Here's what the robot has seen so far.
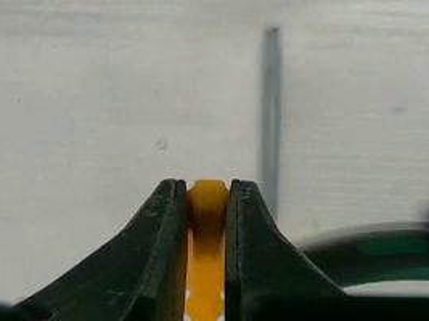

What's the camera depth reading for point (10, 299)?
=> approximately 275 millimetres
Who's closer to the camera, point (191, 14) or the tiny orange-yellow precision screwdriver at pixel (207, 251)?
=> the tiny orange-yellow precision screwdriver at pixel (207, 251)
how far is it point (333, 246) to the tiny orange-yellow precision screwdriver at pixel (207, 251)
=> approximately 116 millimetres
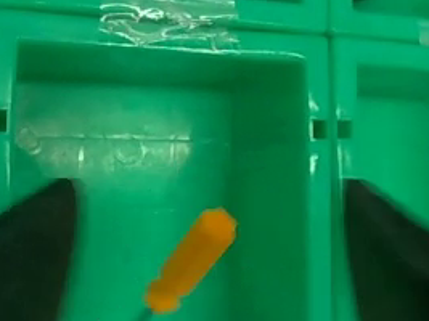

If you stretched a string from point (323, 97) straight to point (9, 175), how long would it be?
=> approximately 111 millimetres
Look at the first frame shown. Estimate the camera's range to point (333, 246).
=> approximately 246 millimetres
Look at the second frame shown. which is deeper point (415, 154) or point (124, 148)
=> point (415, 154)
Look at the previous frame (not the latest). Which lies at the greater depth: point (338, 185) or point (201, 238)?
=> point (338, 185)
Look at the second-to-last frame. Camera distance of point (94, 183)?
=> approximately 240 millimetres
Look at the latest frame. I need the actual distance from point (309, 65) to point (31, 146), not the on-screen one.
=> approximately 120 millimetres
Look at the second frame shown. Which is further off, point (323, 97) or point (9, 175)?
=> point (323, 97)
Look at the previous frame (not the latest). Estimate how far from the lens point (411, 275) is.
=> approximately 236 millimetres
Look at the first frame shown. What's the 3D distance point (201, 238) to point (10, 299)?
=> approximately 165 millimetres
